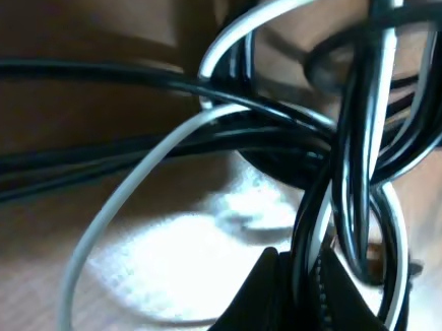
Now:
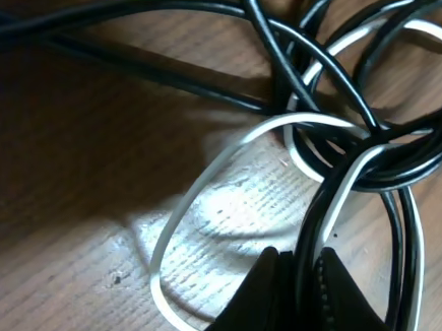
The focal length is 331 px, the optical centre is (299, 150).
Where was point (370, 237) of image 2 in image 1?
hidden
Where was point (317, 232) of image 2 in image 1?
moved
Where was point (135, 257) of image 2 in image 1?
out of view
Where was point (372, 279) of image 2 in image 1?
out of view
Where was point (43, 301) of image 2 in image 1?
out of view
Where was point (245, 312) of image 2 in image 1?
on the gripper
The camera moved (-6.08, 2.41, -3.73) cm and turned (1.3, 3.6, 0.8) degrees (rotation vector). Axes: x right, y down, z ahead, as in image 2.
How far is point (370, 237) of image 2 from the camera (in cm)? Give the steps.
In image 1: hidden, so can't triangulate
Estimated depth ≈ 16.9 cm
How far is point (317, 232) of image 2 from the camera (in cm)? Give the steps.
In image 1: it moved, so can't triangulate
Estimated depth ≈ 8.5 cm
